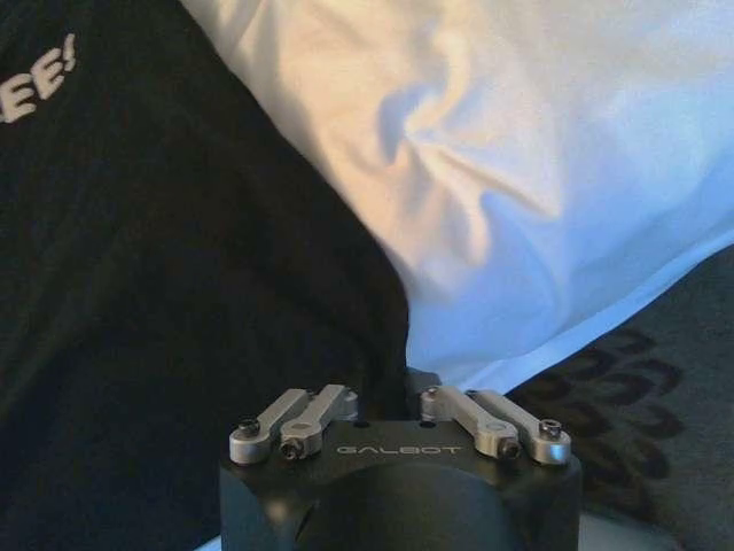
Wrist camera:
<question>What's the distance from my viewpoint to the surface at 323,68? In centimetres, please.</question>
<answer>26.6 centimetres.</answer>
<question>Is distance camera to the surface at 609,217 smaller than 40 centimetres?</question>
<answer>Yes.</answer>
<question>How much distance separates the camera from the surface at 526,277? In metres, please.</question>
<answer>0.243 metres.</answer>
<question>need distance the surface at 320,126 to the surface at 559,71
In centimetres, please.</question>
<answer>13.3 centimetres.</answer>
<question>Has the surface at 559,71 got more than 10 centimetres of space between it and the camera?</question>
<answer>Yes.</answer>
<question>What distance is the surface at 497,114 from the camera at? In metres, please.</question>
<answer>0.241 metres.</answer>
